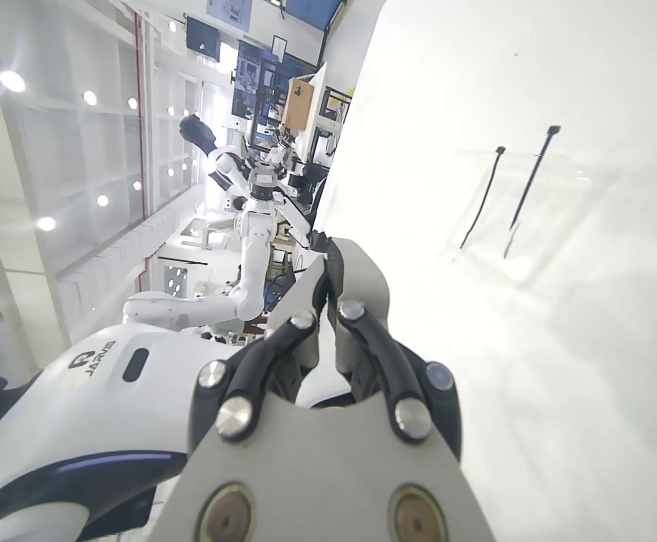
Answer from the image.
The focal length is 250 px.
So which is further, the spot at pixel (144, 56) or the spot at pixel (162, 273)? The spot at pixel (162, 273)
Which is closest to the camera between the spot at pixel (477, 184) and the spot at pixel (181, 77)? The spot at pixel (477, 184)
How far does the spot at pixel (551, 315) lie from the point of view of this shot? About 17 cm
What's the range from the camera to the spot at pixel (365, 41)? About 226 cm
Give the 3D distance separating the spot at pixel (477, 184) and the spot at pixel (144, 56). About 648 cm
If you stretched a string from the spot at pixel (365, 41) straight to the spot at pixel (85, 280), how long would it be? About 525 cm
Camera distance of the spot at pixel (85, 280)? About 373 cm
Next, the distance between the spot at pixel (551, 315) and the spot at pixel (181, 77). About 679 cm
